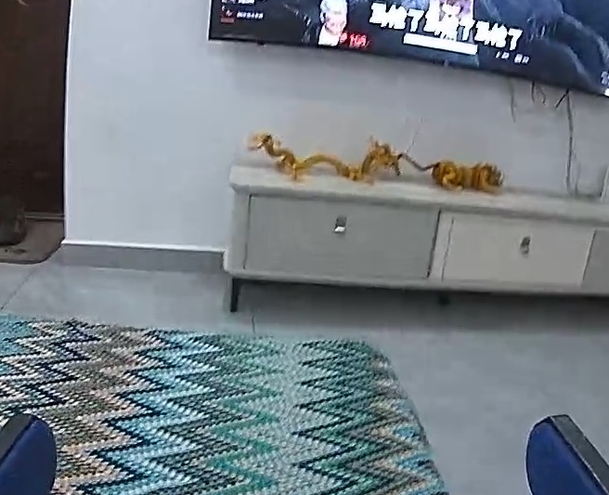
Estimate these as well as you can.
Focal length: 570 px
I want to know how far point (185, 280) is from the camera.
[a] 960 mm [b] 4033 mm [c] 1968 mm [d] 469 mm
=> [c] 1968 mm
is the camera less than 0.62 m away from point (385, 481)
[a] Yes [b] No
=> [a] Yes
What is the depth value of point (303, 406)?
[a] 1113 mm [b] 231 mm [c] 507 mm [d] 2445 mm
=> [c] 507 mm
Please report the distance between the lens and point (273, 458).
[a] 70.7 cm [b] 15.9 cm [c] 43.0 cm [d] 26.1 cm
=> [c] 43.0 cm
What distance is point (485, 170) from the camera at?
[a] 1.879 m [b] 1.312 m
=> [a] 1.879 m
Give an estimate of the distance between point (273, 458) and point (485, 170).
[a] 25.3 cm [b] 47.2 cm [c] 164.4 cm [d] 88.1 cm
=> [c] 164.4 cm
